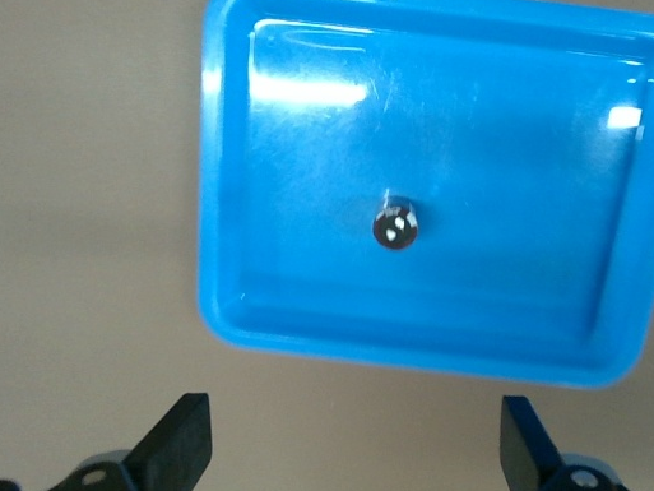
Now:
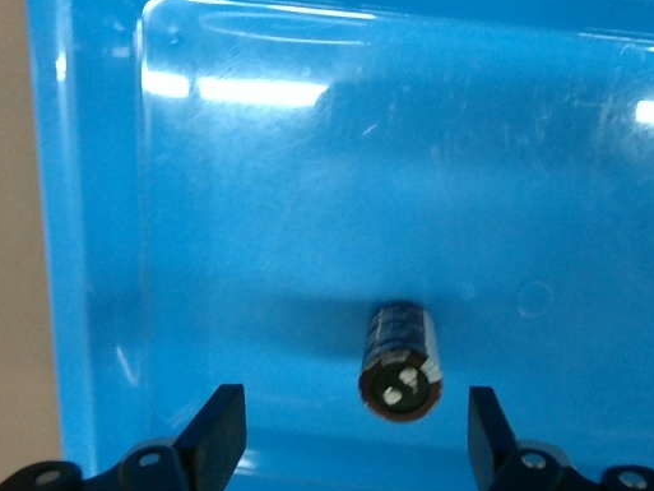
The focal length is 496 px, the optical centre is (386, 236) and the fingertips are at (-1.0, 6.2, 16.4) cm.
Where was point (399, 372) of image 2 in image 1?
[395, 220]
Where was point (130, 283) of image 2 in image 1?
[240, 184]
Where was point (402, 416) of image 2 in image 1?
[395, 246]
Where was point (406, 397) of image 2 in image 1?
[397, 235]
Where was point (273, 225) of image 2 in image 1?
[323, 150]
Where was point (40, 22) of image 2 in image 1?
[209, 36]
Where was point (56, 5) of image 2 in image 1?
[219, 28]
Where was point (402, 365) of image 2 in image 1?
[396, 216]
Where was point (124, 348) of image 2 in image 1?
[234, 221]
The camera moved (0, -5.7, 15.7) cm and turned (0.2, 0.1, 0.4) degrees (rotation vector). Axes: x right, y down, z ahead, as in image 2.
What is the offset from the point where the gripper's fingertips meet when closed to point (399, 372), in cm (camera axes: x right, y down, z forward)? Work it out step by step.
Same point in image 1: (395, 220)
Lens distortion: small
Without the rotation = (395, 220) rotated by (-0.2, -0.1, -0.4) degrees = (394, 222)
Disparity in y = 222 - 372 = -150 px
Pixels from centre = 222 - 236 = -14 px
Depth = (focal length * move down - pixels from centre * move ahead) / disparity = (496 * (-5.7) - (-14) * 15.7) / (-150) = (-2827.2 - (-219.8)) / (-150) = -2607.4 / (-150) = 17.4 cm
Right of the camera = (x - centre x) * depth / focal length = (399 - 386) * 17.4 / 496 = 0.5 cm
Down from the camera = (y - centre y) * depth / focal length = (372 - 236) * 17.4 / 496 = 4.8 cm
From the fingertips = (right, down, depth) - fingertips = (0.5, 4.8, 17.4) - (-1.0, 6.2, 16.4) = (1.5, -1.4, 1.0) cm
Would closing now pinch that exact spot? maybe
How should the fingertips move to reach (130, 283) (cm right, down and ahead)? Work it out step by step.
Same point in image 1: (240, 184)
Lens distortion: small
Without the rotation = (240, 184) rotated by (-0.2, -0.1, -0.4) degrees = (239, 187)
Disparity in x = 239 - 130 = 109 px
Pixels from centre = 239 - 386 = -147 px
Depth = (focal length * move right - pixels from centre * move ahead) / disparity = (496 * 0 - (-147) * 15.7) / 109 = (0 - (-2307.9)) / 109 = 2307.9 / 109 = 21.2 cm
Right of the camera = (x - centre x) * depth / focal length = (130 - 386) * 21.2 / 496 = -10.9 cm
Down from the camera = (y - centre y) * depth / focal length = (283 - 236) * 21.2 / 496 = 2.0 cm
From the fingertips = (right, down, depth) - fingertips = (-10.9, 2.0, 21.2) - (-1.0, 6.2, 16.4) = (-9.9, -4.2, 4.8) cm
Would closing now pinch that exact spot? no
